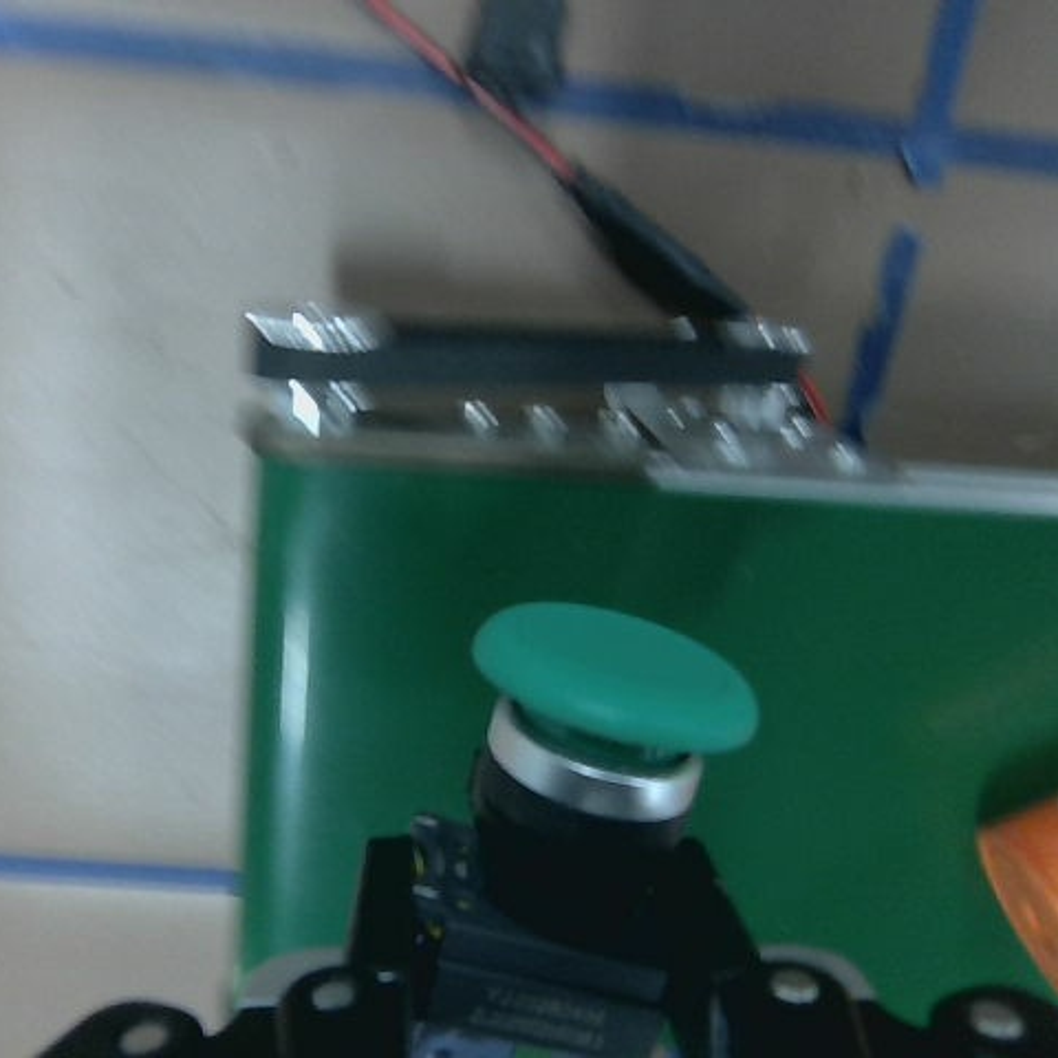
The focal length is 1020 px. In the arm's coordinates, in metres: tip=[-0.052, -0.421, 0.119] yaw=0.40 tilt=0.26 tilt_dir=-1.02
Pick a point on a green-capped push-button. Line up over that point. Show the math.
Green-capped push-button: pixel (605, 673)
Where the gripper would land: (474, 559)
Gap right in the picture ~ 0.008 m
Gap up in the picture ~ 0.043 m, after correcting for the viewing angle (in raw pixels, the point is below the landing spot)
Picture right, in the arm's axes = (cos(yaw), sin(yaw)) = (cos(0.40), sin(0.40)) = (0.921, 0.389)
Picture up, in the arm's axes = (-sin(yaw), cos(yaw)) = (-0.389, 0.921)
Move = gap right * picture right + gap up * picture up = 0.008 * (0.921, 0.389) + 0.043 * (-0.389, 0.921) = (-0.009, 0.043) m
Goal = tip + move = (-0.052, -0.421) + (-0.009, 0.043) = (-0.061, -0.378) m
Distance to move = sqrt((-0.009)**2 + 0.043**2) = 0.044 m
Lined up to begin with (within 0.02 m)? 0.044 >= 0.02, so no
